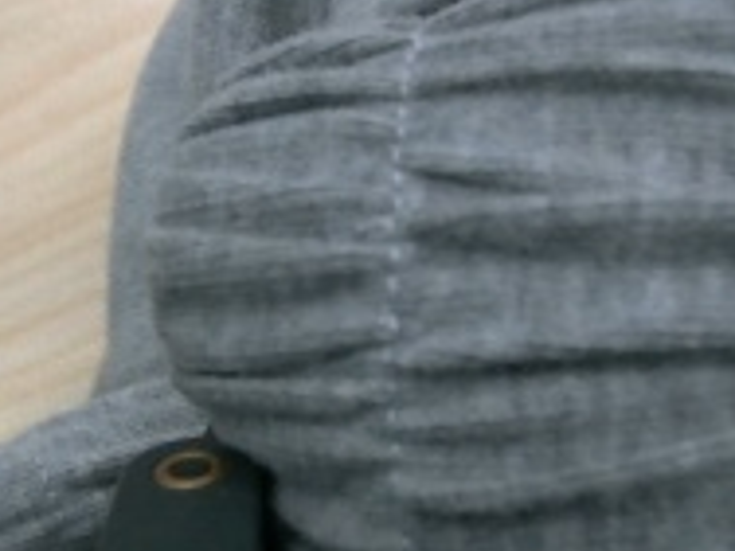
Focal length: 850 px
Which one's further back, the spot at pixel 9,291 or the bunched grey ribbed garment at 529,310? The farther one is the spot at pixel 9,291.
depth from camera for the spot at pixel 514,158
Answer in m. Close to 0.07 metres.
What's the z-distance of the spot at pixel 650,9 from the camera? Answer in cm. Approximately 7 centimetres.
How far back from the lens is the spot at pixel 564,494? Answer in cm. Close to 6 centimetres.
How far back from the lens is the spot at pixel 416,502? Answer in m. Close to 0.07 metres.
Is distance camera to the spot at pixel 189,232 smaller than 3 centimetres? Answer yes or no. No.
